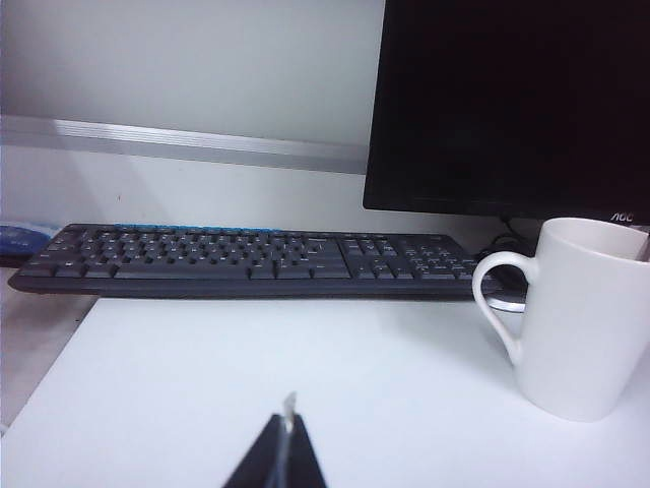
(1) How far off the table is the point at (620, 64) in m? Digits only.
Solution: 0.231
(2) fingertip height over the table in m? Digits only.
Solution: 0.140
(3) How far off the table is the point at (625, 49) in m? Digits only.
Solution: 0.244
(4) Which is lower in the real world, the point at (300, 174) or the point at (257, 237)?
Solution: point at (257, 237)
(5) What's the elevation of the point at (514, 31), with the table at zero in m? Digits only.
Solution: 0.245
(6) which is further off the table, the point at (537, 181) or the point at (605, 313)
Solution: point at (537, 181)
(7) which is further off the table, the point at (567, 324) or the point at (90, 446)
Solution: point at (567, 324)
